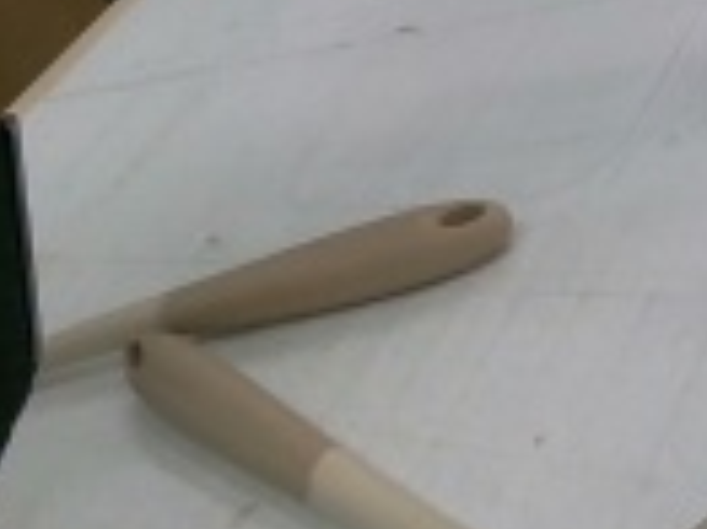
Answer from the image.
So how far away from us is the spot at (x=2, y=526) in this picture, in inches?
Approx. 14.7 in.

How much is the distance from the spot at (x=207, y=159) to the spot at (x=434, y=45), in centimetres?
Approx. 11.0 cm.

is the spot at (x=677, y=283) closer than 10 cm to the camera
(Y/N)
N.

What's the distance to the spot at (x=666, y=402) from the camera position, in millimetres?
Approx. 253 mm.

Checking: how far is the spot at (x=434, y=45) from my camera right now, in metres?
Approx. 0.447 m.

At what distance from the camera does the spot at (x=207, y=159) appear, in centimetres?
Approx. 49.2 cm.

